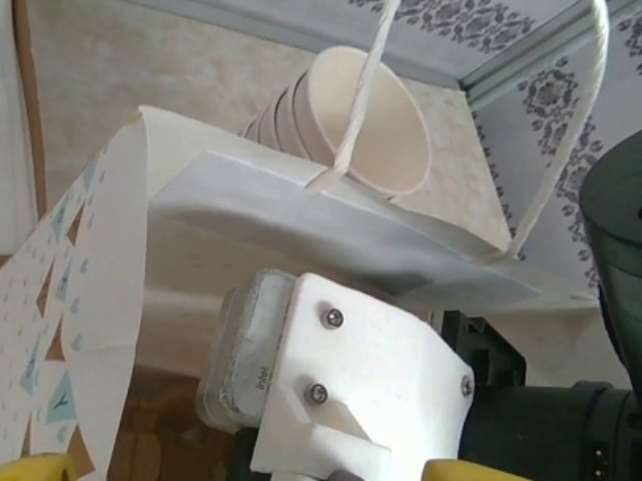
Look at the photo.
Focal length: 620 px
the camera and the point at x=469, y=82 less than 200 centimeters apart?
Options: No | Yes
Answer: Yes
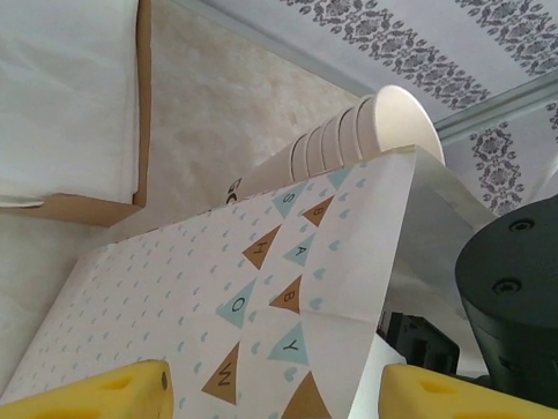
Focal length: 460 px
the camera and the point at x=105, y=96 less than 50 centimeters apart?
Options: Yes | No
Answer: Yes
